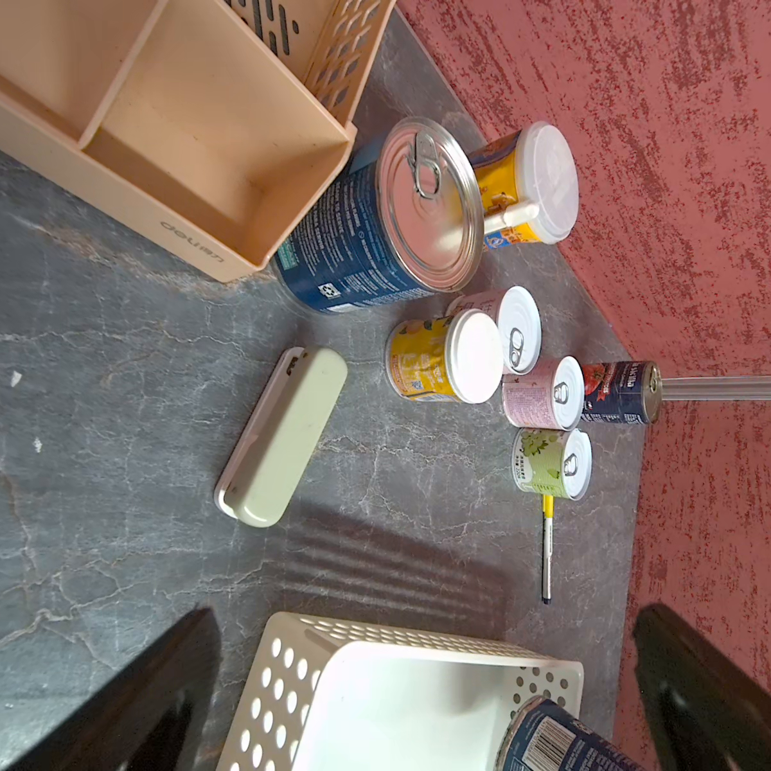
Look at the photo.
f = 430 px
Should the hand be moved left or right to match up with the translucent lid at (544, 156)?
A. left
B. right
B
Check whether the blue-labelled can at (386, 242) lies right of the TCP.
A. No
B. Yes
A
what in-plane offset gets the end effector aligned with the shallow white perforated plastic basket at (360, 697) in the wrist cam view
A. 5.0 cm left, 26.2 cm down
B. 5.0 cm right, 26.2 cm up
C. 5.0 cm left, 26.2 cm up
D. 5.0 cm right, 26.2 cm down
A
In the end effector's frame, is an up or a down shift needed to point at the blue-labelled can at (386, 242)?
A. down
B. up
B
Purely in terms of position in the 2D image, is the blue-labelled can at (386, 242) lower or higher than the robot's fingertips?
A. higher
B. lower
A
